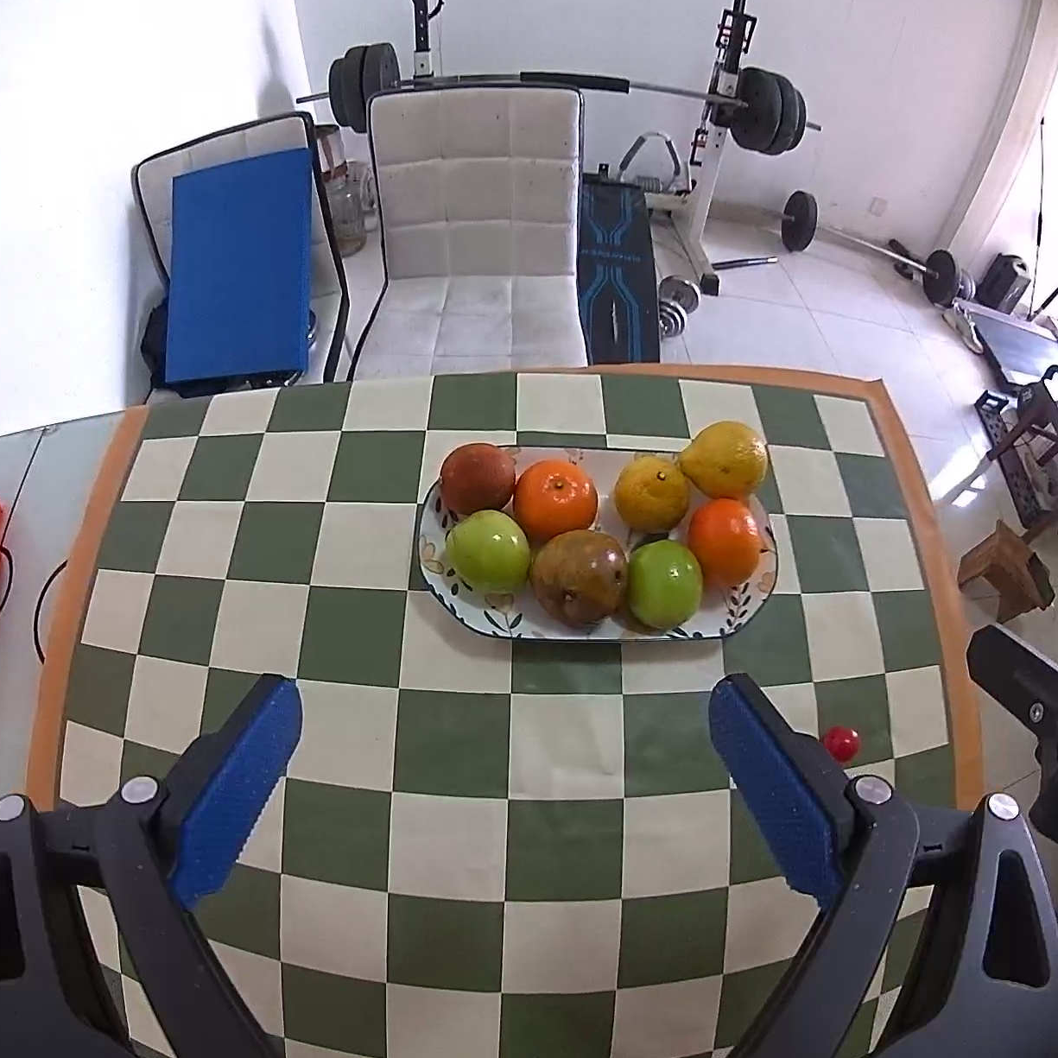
[request] how far and which way, in camera directions (left/right, up/down, forward/back), is the oval floral plate @ <500, 617> from the yellow lemon @ <649, 491>? Give it in m. Count right and down and forward as positive. Format: JSON
[reply] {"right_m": -0.106, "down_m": 0.088, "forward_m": 0.003}
[request] Is the measured width of the yellow lemon below 0.099 meters? Format: JSON
[reply] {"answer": true}
[request] what move in the camera's directions, left/right, up/down and forward/back, gets the orange @ <553, 499> to where the yellow lemon @ <649, 491> is? Give it in m. Count right and down and forward as positive. Format: JSON
[reply] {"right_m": 0.069, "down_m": -0.006, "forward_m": -0.001}
